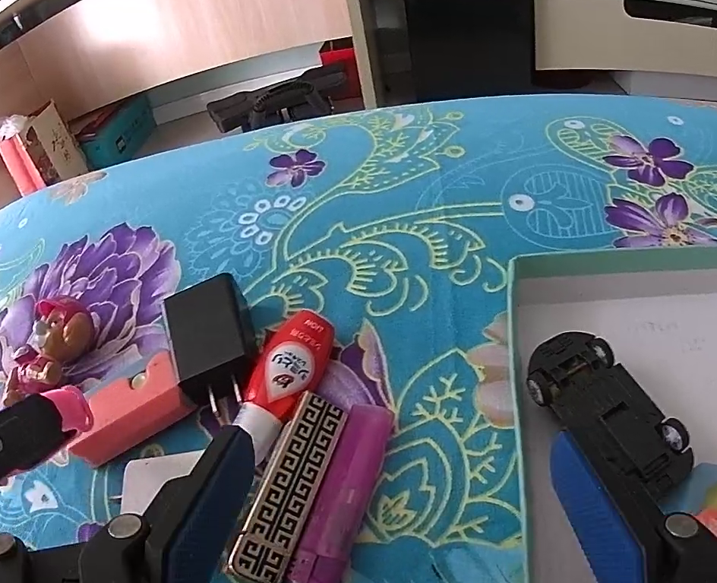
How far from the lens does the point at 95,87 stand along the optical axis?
131.4 cm

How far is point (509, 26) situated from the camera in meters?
1.011

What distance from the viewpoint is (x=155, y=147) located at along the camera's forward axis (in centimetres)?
148.7

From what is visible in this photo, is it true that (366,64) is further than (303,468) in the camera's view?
Yes

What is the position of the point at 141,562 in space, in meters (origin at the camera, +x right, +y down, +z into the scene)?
(-0.040, 0.048, 0.067)

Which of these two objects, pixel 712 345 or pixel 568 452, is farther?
pixel 712 345

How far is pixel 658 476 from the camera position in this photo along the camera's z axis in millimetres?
120

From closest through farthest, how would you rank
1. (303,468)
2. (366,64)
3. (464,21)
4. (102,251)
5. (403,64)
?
(303,468), (102,251), (366,64), (464,21), (403,64)

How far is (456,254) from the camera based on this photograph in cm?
24.4

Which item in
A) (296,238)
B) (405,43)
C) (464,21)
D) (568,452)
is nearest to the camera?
(568,452)

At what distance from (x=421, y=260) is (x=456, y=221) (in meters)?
0.034

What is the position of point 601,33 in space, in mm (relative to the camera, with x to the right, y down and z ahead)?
(635, -710, 992)

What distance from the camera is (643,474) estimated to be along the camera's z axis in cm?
12.0

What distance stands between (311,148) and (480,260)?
16.4 centimetres

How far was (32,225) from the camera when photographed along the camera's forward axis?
0.384 m

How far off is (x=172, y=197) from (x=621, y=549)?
0.360m

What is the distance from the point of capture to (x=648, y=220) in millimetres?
230

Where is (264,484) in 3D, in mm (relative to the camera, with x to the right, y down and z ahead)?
(-36, 70, 159)

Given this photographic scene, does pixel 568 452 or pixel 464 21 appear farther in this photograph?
pixel 464 21

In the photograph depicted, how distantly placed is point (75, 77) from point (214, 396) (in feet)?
5.326

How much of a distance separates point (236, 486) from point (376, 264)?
0.166 m

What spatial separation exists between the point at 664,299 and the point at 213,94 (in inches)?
65.83

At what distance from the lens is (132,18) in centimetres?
114.7
